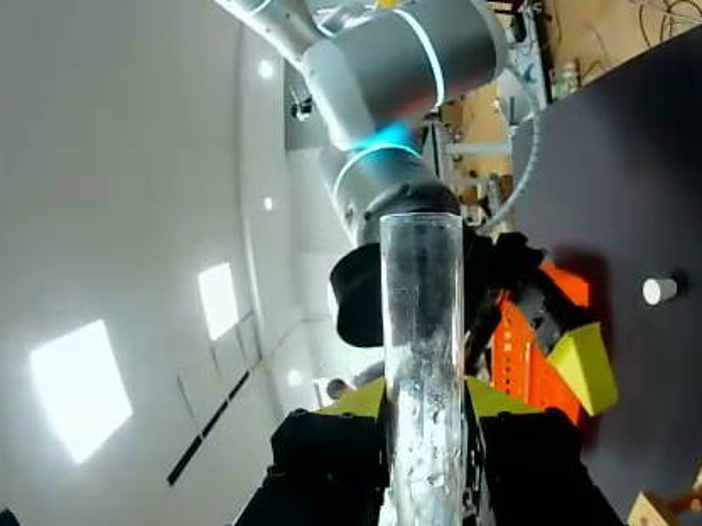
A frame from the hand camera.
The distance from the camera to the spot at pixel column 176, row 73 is 2.42 m.
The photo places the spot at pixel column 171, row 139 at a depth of 2.48 m.
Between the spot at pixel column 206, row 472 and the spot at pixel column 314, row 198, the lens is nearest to the spot at pixel column 206, row 472.
